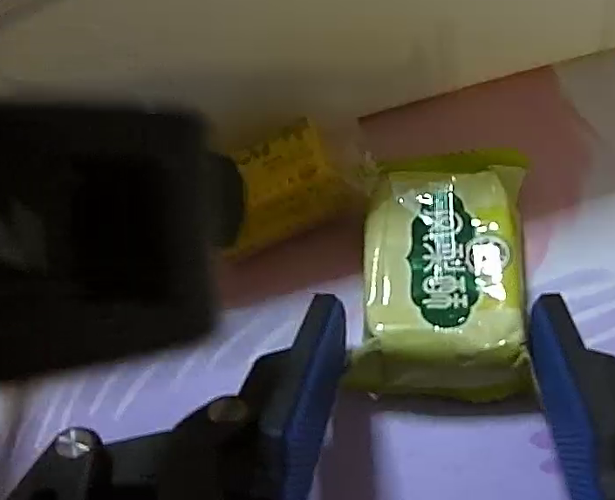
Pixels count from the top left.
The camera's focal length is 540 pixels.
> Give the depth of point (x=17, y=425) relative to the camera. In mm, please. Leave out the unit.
153
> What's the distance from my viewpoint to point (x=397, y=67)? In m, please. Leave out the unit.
0.155
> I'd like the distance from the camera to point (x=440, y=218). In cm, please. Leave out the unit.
12.8
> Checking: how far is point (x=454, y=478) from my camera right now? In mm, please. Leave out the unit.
111
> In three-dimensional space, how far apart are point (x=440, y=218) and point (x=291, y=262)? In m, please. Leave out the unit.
0.046
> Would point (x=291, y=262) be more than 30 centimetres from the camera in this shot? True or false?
False
